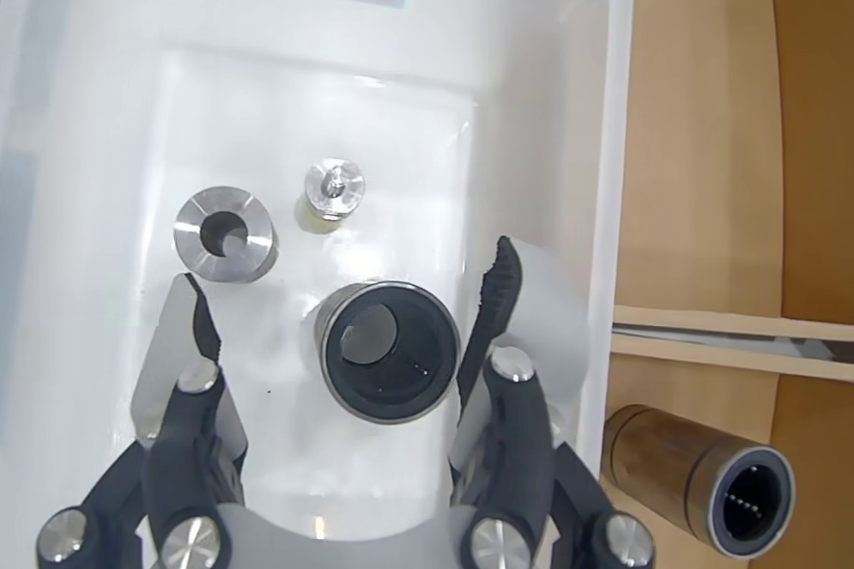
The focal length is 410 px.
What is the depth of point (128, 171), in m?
0.20
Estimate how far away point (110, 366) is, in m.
0.20
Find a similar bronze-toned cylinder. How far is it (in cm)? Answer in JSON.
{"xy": [697, 481], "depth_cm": 16.9}
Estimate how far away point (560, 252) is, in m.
0.15
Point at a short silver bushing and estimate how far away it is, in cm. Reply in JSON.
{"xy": [224, 234], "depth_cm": 16.8}
